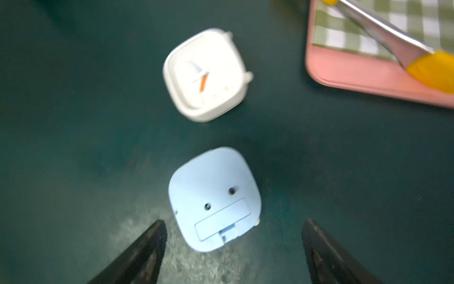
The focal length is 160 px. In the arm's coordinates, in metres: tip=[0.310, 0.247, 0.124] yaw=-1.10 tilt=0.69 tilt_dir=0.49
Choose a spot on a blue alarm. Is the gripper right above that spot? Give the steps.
Blue alarm: at (213, 194)
Spot straight below the gripper: (232, 207)
Offset right in the image: about -0.021 m
Offset up in the image: about 0.012 m
Image right, in the arm's axes = (cos(yaw), sin(yaw)) = (cos(-1.10), sin(-1.10)) = (0.454, -0.891)
Image up, in the arm's axes = (-sin(yaw), cos(yaw)) = (0.891, 0.454)
Move = offset right * image right + offset up * image up = -0.021 * (0.454, -0.891) + 0.012 * (0.891, 0.454) = (0.001, 0.024) m
New position = tip + move = (0.310, 0.247) + (0.001, 0.024) = (0.311, 0.271) m
Length of the move = sqrt(0.001^2 + 0.024^2) = 0.024 m
Lined up (within 0.02 m)? 0.024 >= 0.02, so no
